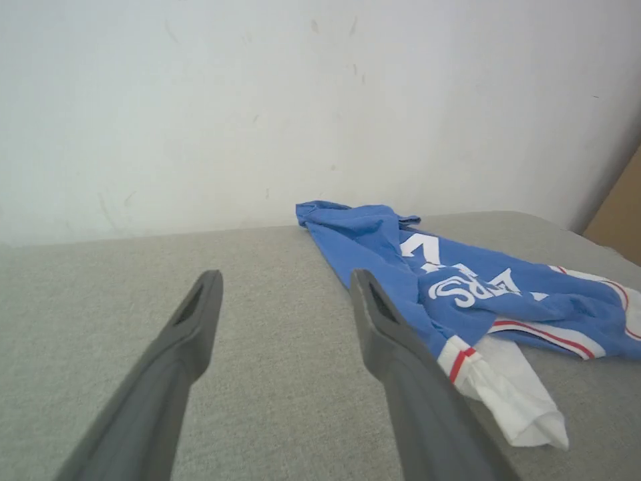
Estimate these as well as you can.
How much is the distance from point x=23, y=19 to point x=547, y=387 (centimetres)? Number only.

65

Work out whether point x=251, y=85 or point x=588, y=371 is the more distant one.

point x=251, y=85

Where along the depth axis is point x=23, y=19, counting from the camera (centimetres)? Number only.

34

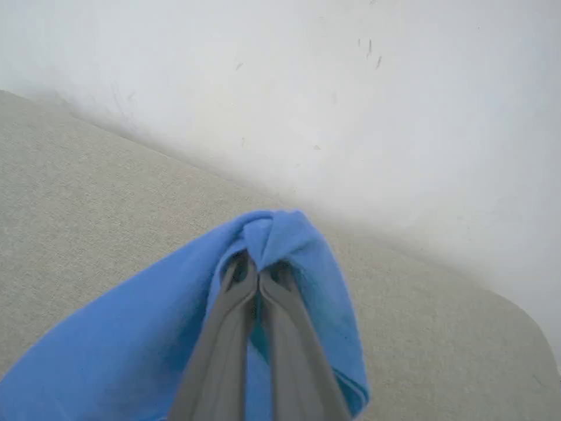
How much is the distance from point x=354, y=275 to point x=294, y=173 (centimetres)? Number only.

24

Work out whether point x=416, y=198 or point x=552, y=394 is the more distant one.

point x=416, y=198

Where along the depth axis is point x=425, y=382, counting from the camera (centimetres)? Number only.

31

